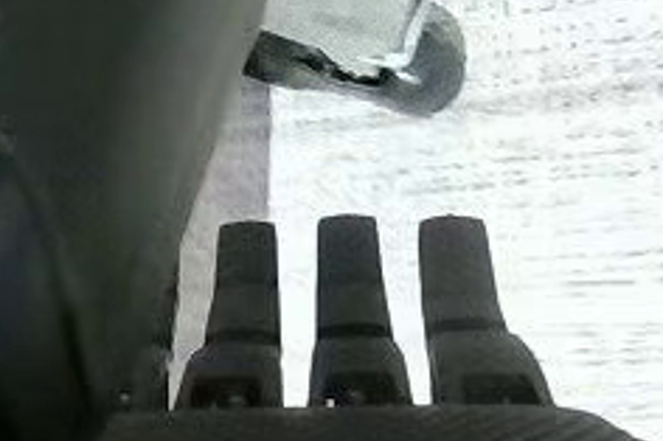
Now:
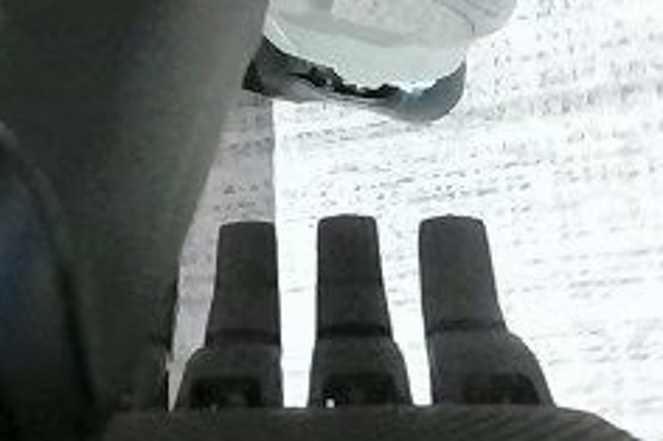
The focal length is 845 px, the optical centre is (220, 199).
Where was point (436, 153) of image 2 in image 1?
[434, 145]
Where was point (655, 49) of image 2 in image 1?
[659, 47]
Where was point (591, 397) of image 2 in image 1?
[587, 399]
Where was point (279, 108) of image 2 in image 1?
[277, 94]
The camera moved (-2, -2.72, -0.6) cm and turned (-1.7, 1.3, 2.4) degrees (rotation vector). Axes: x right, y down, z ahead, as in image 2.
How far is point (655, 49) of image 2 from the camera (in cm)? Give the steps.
Same point in image 1: (659, 47)
Lens distortion: small
With the camera's turn undone = (659, 47) rotated by (1.7, -1.3, -2.4) degrees = (630, 5)
Shift in y = 5 - 49 = -44 px
Pixels from centre = 5 - 199 = -194 px
Depth = (focal length × move down - pixels from centre × move ahead) / shift = (845 × (-2.72) - (-194) × (-0.6)) / (-44) = (-2298.4 - 116.4) / (-44) = -2414.8 / (-44) = 54.9 cm
